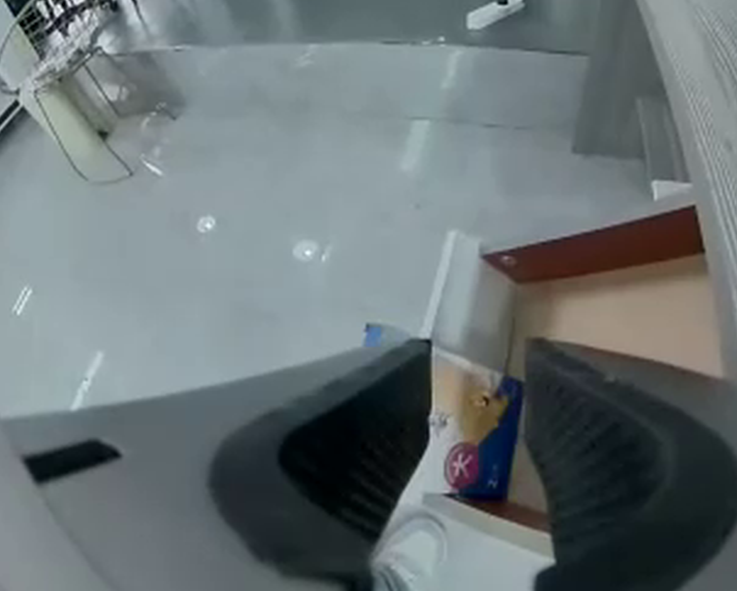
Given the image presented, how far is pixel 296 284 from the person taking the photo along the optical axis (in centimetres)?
98.2

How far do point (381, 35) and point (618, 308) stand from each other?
1.008 metres

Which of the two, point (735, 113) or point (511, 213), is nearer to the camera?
point (735, 113)

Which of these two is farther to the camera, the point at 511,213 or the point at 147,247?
the point at 147,247

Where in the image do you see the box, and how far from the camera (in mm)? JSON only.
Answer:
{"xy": [479, 433], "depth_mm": 253}

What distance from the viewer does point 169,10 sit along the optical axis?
4.954 feet

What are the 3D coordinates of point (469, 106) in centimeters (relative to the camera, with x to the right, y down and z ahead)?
(27.9, -54.1, 93.8)

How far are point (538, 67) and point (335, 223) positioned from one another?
0.690 m

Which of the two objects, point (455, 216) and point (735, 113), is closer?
point (735, 113)

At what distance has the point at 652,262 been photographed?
0.682 ft

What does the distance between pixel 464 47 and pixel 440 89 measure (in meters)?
0.162

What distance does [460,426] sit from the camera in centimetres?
25.2

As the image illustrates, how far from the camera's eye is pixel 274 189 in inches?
44.57

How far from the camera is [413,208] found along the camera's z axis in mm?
960

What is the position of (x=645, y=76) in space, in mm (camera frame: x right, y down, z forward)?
(586, -441, 537)

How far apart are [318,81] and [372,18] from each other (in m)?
0.273

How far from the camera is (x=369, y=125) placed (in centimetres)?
112.3

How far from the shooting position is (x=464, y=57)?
794 mm
